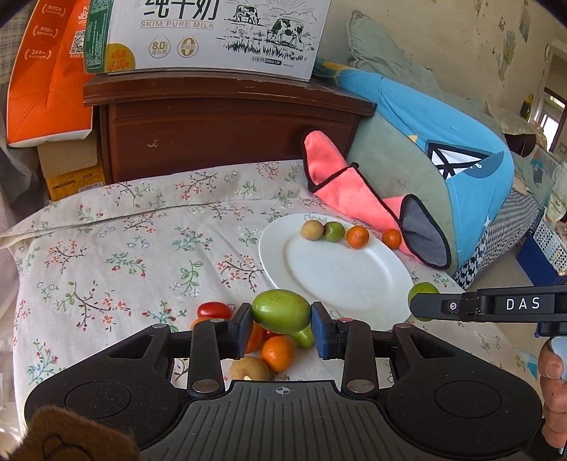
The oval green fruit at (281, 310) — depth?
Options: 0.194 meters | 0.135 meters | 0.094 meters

0.135 meters

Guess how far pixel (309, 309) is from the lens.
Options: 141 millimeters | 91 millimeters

141 millimeters

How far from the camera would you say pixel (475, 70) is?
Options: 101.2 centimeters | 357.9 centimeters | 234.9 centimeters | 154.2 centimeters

101.2 centimeters

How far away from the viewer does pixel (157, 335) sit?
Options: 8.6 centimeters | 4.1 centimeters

8.6 centimeters

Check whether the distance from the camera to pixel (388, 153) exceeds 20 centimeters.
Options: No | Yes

Yes

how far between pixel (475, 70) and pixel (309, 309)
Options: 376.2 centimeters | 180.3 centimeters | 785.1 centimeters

180.3 centimeters

